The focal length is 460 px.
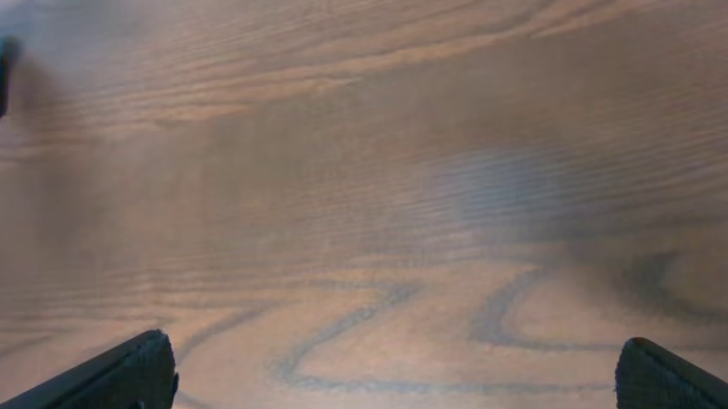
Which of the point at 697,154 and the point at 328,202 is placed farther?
the point at 328,202

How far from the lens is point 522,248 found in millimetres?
292

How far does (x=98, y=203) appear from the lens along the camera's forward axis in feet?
1.416

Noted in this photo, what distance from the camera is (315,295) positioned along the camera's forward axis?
12.92 inches

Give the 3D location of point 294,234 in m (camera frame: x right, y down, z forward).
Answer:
(-0.052, 0.023, 0.351)

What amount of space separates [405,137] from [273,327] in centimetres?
17.1

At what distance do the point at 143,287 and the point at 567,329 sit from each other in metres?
0.321

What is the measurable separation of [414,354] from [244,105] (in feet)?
0.864

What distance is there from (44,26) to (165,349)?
24.91 inches

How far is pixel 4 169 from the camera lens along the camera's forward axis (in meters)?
0.493

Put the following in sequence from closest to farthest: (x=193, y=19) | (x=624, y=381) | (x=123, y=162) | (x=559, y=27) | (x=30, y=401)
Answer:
(x=30, y=401), (x=624, y=381), (x=559, y=27), (x=123, y=162), (x=193, y=19)

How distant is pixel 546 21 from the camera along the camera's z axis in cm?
34.6

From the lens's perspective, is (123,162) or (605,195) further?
(123,162)

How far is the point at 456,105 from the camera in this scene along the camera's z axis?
1.136ft

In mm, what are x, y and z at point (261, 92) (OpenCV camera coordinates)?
(-91, -101, 415)

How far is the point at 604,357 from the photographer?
0.835 ft

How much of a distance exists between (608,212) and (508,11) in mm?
183

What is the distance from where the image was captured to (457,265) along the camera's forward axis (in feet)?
0.990

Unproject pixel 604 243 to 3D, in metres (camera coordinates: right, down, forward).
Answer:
(0.150, 0.024, 0.276)

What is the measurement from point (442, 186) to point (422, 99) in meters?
0.077

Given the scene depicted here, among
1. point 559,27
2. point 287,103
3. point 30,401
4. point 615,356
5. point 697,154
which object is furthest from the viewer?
point 287,103

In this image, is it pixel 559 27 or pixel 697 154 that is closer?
pixel 697 154

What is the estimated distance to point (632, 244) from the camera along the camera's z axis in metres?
0.271
